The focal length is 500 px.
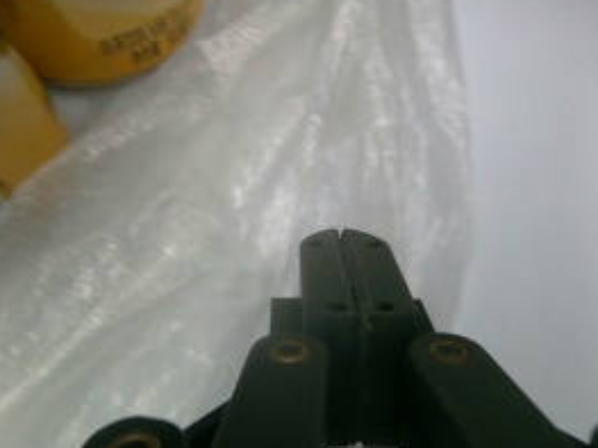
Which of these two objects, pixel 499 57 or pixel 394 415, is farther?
pixel 499 57

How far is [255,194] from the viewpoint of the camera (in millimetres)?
114

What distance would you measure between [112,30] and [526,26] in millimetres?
118

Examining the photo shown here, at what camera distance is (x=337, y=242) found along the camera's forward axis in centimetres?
9.6

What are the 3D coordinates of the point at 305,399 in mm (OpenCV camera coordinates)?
(1, 22, 60)

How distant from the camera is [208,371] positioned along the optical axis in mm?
84

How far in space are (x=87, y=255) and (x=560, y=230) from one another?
0.112 meters

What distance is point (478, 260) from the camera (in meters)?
0.119

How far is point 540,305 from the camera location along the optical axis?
0.378ft

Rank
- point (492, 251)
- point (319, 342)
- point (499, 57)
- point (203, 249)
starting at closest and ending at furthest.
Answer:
1. point (319, 342)
2. point (203, 249)
3. point (492, 251)
4. point (499, 57)

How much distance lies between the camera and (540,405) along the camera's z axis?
0.106 metres

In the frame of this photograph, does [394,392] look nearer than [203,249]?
Yes

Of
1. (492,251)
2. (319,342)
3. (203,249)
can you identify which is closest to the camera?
(319,342)

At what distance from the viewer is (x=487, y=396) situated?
0.196 ft

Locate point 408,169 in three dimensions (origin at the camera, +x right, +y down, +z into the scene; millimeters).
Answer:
(28, -14, 126)

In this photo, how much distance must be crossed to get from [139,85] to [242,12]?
0.037 meters

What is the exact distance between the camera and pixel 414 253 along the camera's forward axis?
10.6 cm

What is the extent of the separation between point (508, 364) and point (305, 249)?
0.179ft

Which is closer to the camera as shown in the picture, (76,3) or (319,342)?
(319,342)

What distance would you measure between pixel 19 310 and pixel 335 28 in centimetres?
10.9

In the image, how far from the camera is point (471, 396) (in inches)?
2.36

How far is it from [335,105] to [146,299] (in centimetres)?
7.2

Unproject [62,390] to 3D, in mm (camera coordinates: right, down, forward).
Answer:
(-40, 28, 82)
